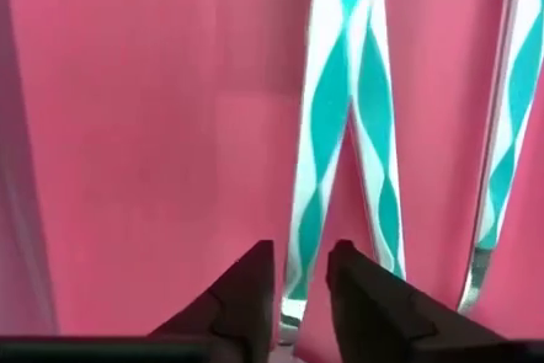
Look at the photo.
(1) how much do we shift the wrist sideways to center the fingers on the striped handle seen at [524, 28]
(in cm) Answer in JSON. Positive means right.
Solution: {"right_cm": 5.3}
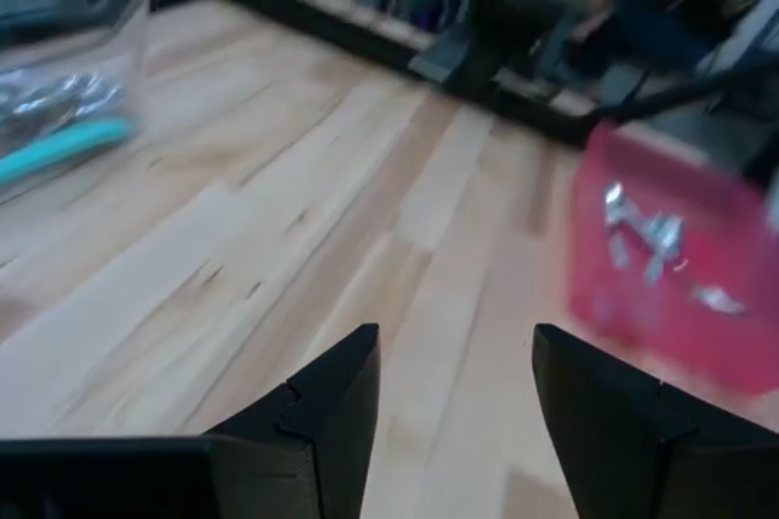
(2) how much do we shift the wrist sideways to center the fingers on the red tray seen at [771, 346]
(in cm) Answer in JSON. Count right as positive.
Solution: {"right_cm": 23.4}
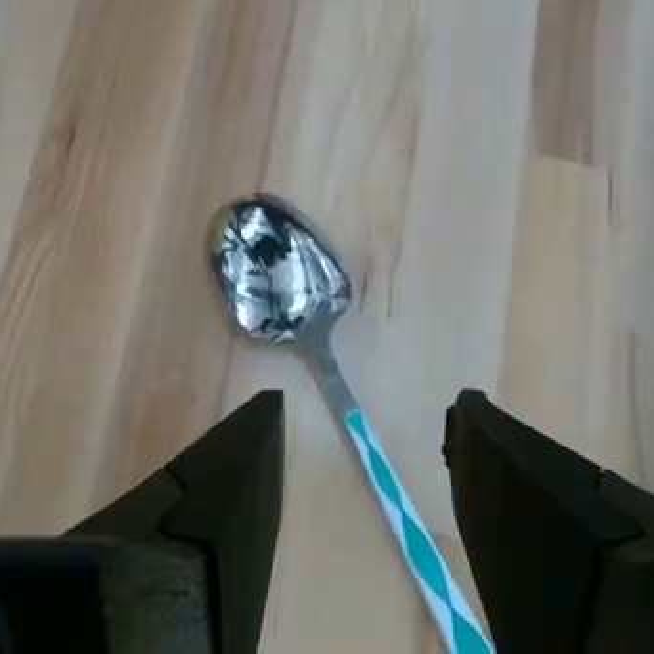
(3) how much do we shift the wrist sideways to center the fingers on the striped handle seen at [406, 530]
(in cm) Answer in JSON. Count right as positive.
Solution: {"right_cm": 2.2}
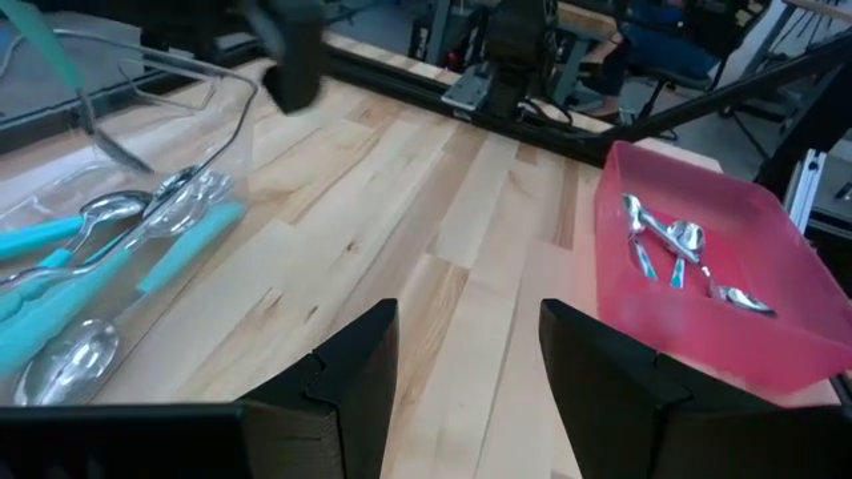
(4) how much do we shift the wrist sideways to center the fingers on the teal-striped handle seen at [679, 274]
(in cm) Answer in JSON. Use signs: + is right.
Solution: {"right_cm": 23.8}
